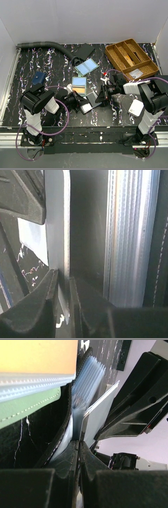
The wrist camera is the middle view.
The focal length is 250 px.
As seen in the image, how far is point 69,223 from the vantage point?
0.129 metres

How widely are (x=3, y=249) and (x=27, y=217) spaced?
21.9 cm

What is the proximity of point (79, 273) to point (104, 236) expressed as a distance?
0.029 meters

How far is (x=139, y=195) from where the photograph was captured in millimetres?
108

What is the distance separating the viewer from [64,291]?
13.5 centimetres

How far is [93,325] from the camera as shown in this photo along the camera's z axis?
0.213 ft

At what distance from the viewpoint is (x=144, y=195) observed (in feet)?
0.352

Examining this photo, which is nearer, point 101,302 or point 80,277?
point 101,302

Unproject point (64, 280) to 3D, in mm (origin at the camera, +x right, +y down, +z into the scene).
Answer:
(-10, 14, 130)

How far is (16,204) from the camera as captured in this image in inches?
6.46

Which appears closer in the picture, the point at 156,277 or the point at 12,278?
the point at 156,277

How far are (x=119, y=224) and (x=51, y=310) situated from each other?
1.87 inches

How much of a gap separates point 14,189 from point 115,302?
0.312 ft

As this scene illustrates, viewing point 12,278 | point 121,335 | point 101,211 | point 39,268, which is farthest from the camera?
point 12,278

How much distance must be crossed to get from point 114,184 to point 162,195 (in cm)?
2.3

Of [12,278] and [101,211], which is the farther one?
[12,278]

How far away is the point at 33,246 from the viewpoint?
0.665ft

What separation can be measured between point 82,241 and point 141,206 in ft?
0.115

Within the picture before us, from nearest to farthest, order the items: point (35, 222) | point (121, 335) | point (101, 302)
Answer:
point (121, 335)
point (101, 302)
point (35, 222)

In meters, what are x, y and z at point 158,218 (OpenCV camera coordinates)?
(0.033, -0.016, 0.114)

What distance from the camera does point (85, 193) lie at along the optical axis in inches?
4.59

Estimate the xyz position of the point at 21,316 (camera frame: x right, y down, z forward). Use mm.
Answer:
(-19, 19, 76)

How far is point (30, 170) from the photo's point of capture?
0.159 metres
